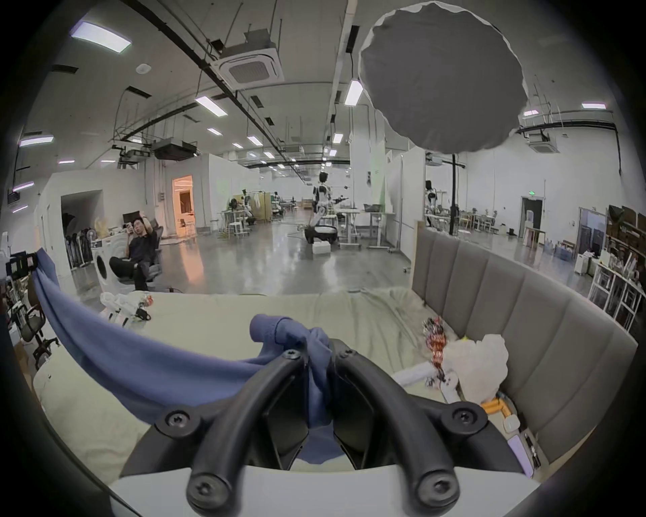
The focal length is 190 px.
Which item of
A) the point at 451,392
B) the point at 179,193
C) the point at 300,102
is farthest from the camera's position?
the point at 179,193

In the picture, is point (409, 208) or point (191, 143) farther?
point (191, 143)

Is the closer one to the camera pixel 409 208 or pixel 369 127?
pixel 409 208

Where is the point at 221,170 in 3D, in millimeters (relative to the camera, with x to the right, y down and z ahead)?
(-3715, -3242, 5876)

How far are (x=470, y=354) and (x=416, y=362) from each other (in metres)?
0.188

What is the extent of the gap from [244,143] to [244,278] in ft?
20.804

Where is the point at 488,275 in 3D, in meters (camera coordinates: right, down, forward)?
(0.527, 0.053, 0.460)

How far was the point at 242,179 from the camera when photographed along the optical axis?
6.609m

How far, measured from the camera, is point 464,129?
0.627 metres

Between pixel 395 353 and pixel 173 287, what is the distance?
2.781 metres

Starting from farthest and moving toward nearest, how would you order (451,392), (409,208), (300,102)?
(300,102) → (409,208) → (451,392)

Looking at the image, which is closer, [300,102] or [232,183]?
[300,102]

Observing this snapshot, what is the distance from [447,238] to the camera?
0.695 metres

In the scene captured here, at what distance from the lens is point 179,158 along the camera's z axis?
5049 millimetres

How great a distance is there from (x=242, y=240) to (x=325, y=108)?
5118 millimetres

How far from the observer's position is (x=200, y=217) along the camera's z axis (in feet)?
19.346

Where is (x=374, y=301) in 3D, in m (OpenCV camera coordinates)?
(0.258, 0.210, 0.920)

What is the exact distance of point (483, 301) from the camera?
475mm

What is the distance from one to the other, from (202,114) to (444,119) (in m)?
7.137

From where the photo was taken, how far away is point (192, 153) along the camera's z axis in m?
5.275

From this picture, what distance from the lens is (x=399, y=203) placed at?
10.629ft

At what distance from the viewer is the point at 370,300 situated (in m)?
0.930

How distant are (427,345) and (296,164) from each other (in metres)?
7.000
